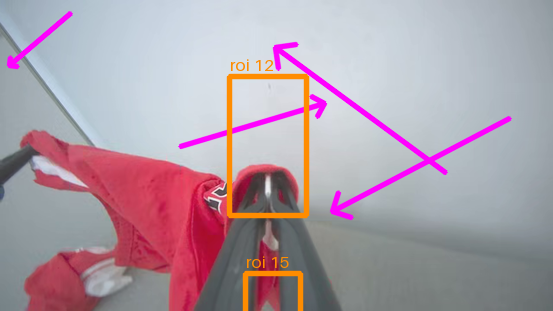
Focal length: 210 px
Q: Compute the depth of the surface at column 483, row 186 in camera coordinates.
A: The distance from the camera to the surface at column 483, row 186 comes out to 32.3 cm.
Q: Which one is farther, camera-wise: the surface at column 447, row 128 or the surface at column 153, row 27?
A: Between the surface at column 447, row 128 and the surface at column 153, row 27, the more distant from the lens is the surface at column 153, row 27.
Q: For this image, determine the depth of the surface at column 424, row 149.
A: In this image, the depth of the surface at column 424, row 149 is roughly 33.5 cm.
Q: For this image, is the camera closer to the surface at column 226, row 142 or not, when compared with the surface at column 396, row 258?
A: no
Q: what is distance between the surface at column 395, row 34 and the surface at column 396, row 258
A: The distance separating the surface at column 395, row 34 and the surface at column 396, row 258 is roughly 34.3 cm.
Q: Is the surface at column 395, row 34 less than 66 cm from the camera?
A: yes
